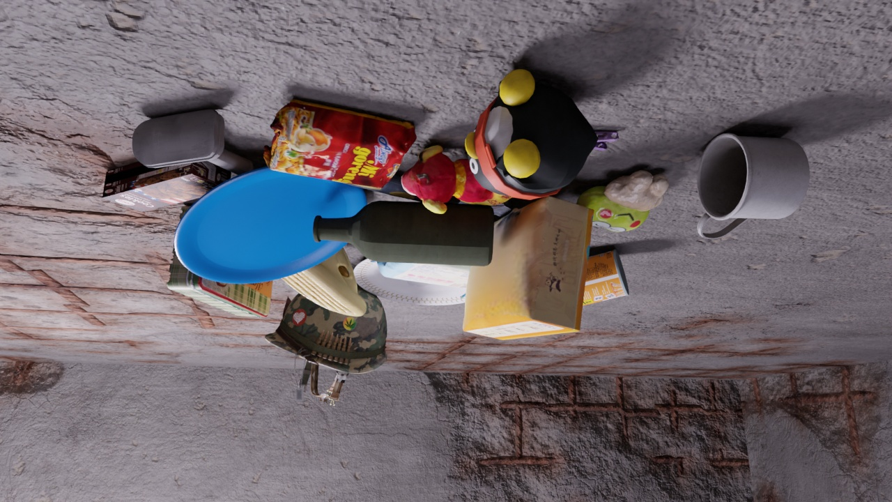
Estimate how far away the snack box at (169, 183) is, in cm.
70.2
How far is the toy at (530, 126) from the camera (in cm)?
55.6
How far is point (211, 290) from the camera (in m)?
0.863
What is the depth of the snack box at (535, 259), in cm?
78.5
